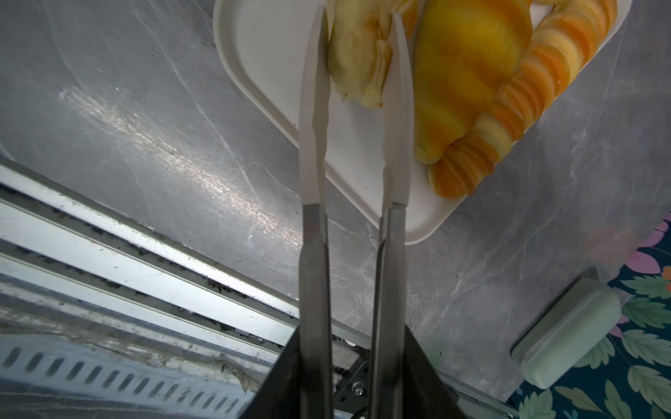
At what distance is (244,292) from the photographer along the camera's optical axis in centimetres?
19.4

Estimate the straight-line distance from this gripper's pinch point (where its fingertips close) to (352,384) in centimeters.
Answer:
20.8

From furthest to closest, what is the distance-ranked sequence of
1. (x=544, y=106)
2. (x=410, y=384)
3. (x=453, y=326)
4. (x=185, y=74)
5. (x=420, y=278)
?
1. (x=453, y=326)
2. (x=420, y=278)
3. (x=544, y=106)
4. (x=185, y=74)
5. (x=410, y=384)

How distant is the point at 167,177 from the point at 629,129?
492 millimetres

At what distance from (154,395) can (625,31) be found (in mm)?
545

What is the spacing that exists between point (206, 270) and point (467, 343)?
33.1cm

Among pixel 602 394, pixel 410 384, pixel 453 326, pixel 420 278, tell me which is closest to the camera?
pixel 410 384

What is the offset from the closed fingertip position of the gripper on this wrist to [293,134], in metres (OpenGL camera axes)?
(-0.039, 0.095, -0.069)

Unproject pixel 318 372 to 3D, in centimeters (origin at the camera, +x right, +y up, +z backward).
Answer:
(-1.0, -4.9, -7.2)

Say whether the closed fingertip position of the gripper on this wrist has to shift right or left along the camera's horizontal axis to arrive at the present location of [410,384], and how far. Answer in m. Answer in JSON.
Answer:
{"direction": "right", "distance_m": 0.020}

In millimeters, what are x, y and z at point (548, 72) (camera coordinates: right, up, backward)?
(152, 95, -182)

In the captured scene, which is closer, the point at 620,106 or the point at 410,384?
the point at 410,384

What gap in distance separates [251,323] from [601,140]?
429mm

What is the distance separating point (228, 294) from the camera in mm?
195

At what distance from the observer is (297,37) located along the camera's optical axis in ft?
0.490

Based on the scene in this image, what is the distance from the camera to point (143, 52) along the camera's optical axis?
0.132m

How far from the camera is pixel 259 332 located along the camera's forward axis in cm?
20.9

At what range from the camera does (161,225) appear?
0.162 metres

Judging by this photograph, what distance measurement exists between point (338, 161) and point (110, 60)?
141 mm

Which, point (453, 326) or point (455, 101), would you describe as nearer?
point (455, 101)

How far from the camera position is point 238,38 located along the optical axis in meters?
0.140

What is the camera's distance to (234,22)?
0.136 m

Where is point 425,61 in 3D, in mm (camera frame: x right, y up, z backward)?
(51, 91, -161)

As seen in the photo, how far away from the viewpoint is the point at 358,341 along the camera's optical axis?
25.5 centimetres

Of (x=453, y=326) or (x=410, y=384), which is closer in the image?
(x=410, y=384)

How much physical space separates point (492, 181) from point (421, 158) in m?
0.107

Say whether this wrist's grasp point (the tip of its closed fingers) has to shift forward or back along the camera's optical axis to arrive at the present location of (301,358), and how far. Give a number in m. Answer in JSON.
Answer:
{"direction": "back", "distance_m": 0.021}
